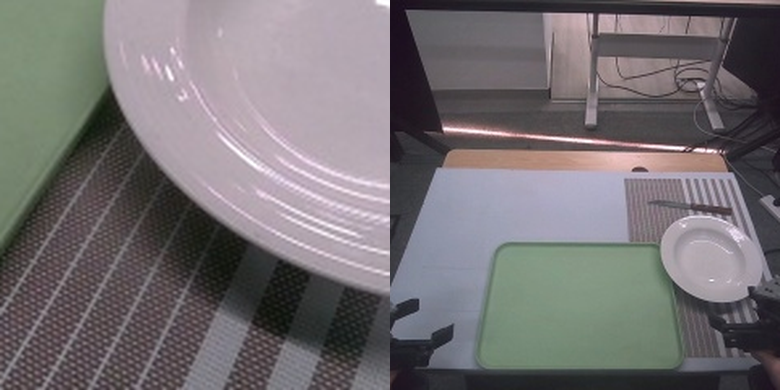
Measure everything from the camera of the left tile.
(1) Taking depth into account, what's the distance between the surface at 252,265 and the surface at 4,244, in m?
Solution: Roughly 0.084 metres.
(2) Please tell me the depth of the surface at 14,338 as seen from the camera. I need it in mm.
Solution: 187 millimetres, roughly.
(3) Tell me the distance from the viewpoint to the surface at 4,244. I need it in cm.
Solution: About 19.2 centimetres.
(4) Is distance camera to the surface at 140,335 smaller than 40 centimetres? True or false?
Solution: True
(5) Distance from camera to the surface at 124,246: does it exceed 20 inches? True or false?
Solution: False
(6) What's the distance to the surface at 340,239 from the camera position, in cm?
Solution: It's about 18.0 centimetres away.
